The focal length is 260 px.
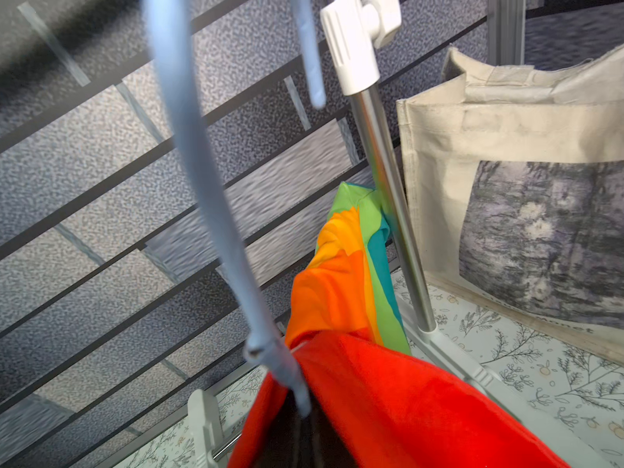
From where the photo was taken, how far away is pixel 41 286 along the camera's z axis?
0.349m

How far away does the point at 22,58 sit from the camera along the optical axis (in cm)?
25.9

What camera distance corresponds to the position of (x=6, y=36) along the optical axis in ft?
0.818

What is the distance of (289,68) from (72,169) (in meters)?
0.303

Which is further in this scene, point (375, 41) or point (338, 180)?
point (338, 180)

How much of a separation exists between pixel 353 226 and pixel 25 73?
0.374 metres

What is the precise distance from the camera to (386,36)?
0.588 feet

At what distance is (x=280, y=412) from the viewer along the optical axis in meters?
0.072

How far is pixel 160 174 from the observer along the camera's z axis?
0.352m

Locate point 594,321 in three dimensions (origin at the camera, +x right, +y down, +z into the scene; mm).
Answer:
(290, 85, 282)

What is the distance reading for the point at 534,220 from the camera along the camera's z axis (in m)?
0.300

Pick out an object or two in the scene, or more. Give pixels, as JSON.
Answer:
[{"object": "hanger", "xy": [202, 174]}]

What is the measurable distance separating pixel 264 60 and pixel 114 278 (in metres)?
0.367

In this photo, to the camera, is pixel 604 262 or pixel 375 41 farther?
pixel 604 262

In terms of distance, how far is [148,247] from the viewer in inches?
15.13

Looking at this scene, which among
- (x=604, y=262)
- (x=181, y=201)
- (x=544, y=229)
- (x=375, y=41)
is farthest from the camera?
(x=181, y=201)

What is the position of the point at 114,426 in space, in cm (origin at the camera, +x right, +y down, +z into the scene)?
(-39.0, 35.4, 49.4)

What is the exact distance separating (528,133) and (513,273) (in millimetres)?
145
